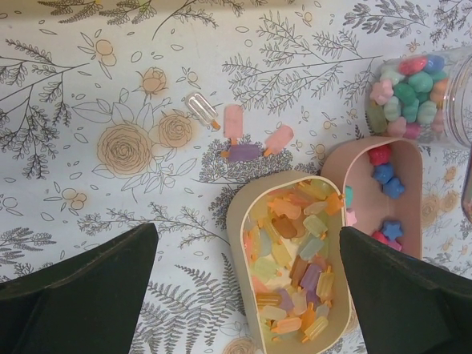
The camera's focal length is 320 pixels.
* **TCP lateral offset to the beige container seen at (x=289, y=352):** right: 0.041 m
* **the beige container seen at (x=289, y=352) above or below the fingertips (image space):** below
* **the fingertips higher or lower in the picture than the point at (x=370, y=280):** higher
